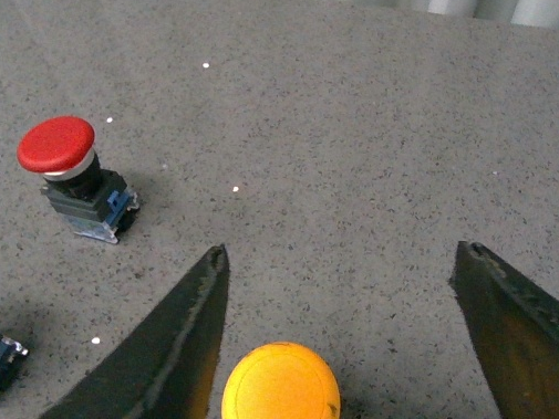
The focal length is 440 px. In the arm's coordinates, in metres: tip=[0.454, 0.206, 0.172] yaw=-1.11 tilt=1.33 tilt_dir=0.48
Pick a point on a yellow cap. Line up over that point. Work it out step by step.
Yellow cap: pixel (282, 380)
Going straight down, the gripper lands at: (328, 370)
Error right in the image ≈ -0.015 m
Error up in the image ≈ -0.004 m
Image right, in the arm's axes = (cos(yaw), sin(yaw)) = (cos(-1.11), sin(-1.11)) = (0.445, -0.896)
Image up, in the arm's axes = (-sin(yaw), cos(yaw)) = (0.896, 0.445)
Move = error right × image right + error up × image up = -0.015 × (0.445, -0.896) + (-0.004) × (0.896, 0.445) = (-0.010, 0.012) m
Target = tip + move = (0.454, 0.206) + (-0.010, 0.012) = (0.444, 0.218) m
Distance to move = √((-0.010)² + 0.012²) = 0.016 m
Lined up before the move (within 0.02 m)? 0.016 < 0.02, so yes
